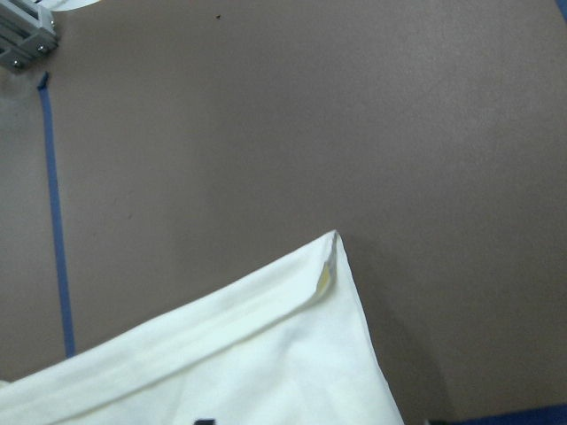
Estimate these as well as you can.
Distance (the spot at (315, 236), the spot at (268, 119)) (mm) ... 96
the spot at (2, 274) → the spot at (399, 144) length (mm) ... 368
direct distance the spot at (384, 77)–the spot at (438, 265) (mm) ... 129
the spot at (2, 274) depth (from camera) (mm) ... 377
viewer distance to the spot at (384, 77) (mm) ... 276
